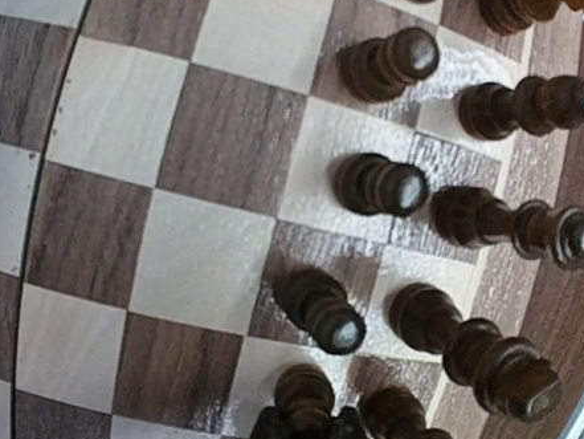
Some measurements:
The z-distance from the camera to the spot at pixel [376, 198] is 0.088 meters.
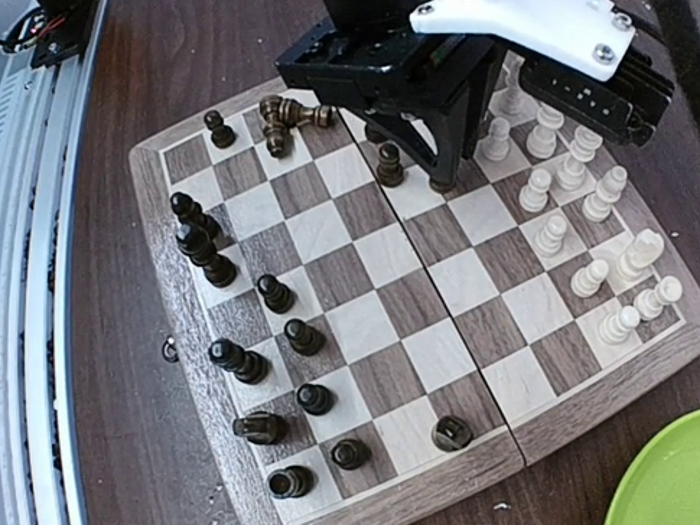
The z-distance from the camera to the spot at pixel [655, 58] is 0.335 meters.
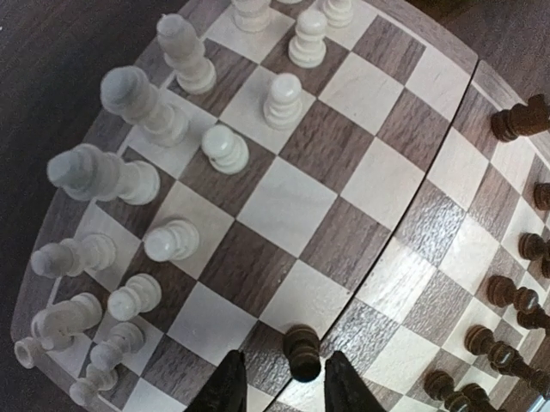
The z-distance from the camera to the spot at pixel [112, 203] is 0.114 meters.
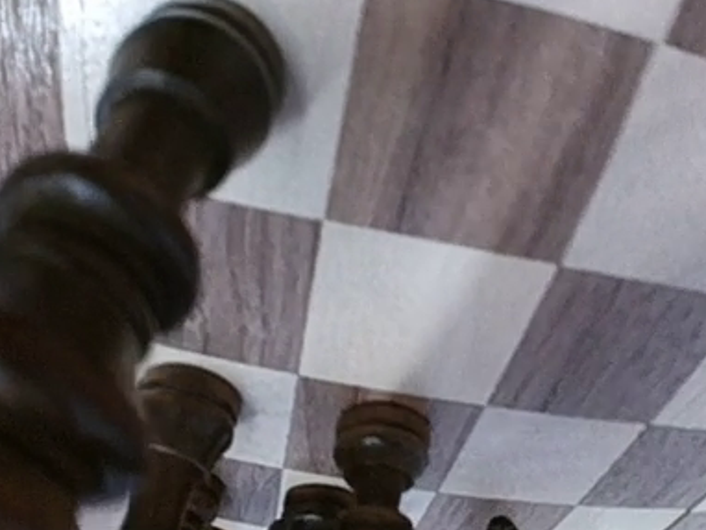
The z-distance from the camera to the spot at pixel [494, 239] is 0.073 meters.
